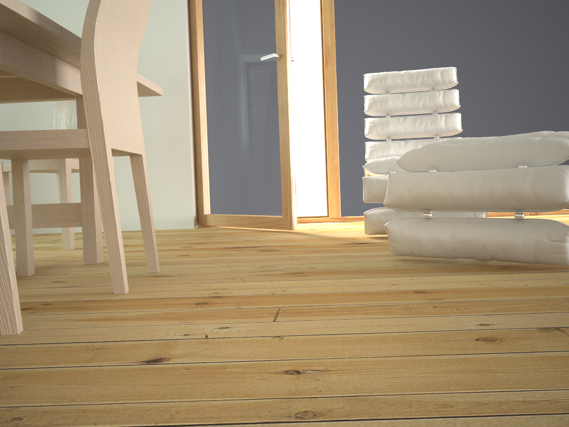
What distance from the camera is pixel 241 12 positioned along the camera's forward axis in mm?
3053

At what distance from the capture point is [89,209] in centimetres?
185

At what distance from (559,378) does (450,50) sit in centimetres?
316

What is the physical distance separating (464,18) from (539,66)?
0.62 meters

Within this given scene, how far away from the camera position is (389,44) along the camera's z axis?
345cm

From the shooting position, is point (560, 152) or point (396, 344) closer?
point (396, 344)

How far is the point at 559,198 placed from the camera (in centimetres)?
137

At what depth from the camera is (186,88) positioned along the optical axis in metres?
3.33

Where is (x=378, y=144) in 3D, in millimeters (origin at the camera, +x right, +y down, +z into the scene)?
(561, -326, 2950)

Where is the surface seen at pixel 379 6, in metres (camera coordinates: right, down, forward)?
(0.67, -1.34, 3.44)

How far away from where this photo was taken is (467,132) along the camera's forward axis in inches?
136

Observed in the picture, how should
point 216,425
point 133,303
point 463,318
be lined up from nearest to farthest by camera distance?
1. point 216,425
2. point 463,318
3. point 133,303

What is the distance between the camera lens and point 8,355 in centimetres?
83

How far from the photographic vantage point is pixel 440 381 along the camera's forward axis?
2.18ft

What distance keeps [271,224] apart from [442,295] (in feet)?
5.98

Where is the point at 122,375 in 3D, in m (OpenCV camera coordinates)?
(-0.24, 0.26, 0.73)

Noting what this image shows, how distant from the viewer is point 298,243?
2275mm

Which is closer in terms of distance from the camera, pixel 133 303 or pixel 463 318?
pixel 463 318

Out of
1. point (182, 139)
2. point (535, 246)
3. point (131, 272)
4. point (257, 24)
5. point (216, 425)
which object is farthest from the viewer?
point (182, 139)

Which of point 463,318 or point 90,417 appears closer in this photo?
point 90,417

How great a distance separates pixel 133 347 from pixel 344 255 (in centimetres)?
111

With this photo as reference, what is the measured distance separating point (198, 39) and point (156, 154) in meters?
0.84

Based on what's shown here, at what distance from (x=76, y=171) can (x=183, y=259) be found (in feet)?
3.76
